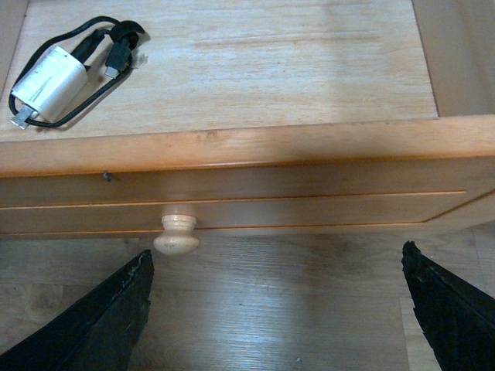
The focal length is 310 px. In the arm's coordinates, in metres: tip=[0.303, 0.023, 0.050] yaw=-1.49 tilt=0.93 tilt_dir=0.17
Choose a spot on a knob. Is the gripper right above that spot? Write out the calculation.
Knob: at (175, 241)
Going straight down, the gripper lands at: (284, 305)
Gap right in the picture ≈ -0.051 m
Gap up in the picture ≈ 0.018 m
Picture right, in the arm's axes = (cos(yaw), sin(yaw)) = (cos(-1.49), sin(-1.49)) = (0.081, -0.997)
Picture up, in the arm's axes = (-sin(yaw), cos(yaw)) = (0.997, 0.081)
Move = gap right * picture right + gap up * picture up = -0.051 * (0.081, -0.997) + 0.018 * (0.997, 0.081) = (0.014, 0.052) m
New position = tip + move = (0.303, 0.023) + (0.014, 0.052) = (0.317, 0.075) m
Distance to move = sqrt(0.014^2 + 0.052^2) = 0.054 m
Lined up (within 0.02 m)? 0.054 >= 0.02, so no
